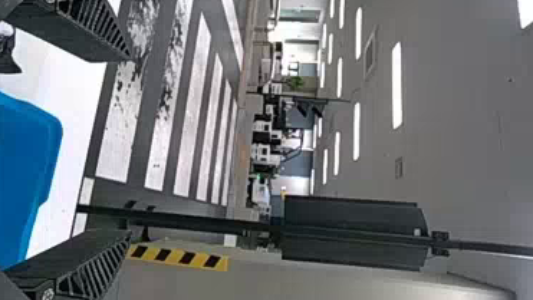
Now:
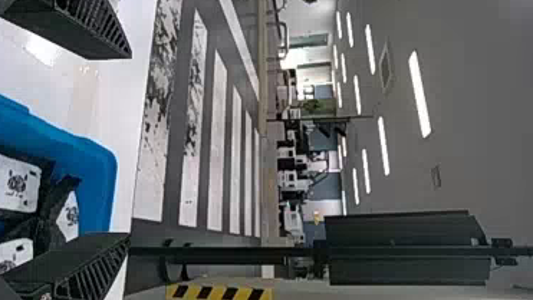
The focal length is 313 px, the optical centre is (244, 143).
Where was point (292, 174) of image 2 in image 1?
[265, 148]
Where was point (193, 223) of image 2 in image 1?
[159, 186]
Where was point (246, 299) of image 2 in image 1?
[202, 264]
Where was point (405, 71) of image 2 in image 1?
[388, 61]
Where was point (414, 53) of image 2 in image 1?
[398, 45]
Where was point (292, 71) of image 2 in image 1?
[279, 44]
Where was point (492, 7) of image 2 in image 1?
[476, 10]
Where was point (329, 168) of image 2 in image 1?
[303, 146]
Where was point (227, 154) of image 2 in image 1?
[202, 122]
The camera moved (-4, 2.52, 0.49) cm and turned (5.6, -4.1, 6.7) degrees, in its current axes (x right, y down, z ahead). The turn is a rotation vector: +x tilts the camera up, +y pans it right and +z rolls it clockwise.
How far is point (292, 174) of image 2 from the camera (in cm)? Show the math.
Same point in image 1: (265, 148)
Lens distortion: small
Without the rotation = (265, 148) rotated by (-5.6, 4.1, -6.7) degrees = (290, 175)
Parallax in x = 290 - 292 = -2 px, too small to triangulate
Estimated depth: about 979.3 cm
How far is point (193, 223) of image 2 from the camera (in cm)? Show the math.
Same point in image 1: (159, 186)
Lens distortion: small
Without the rotation = (159, 186) rotated by (-5.6, 4.1, -6.7) degrees = (189, 225)
Parallax in x = 189 - 193 = -4 px, too small to triangulate
Estimated depth: about 295.5 cm
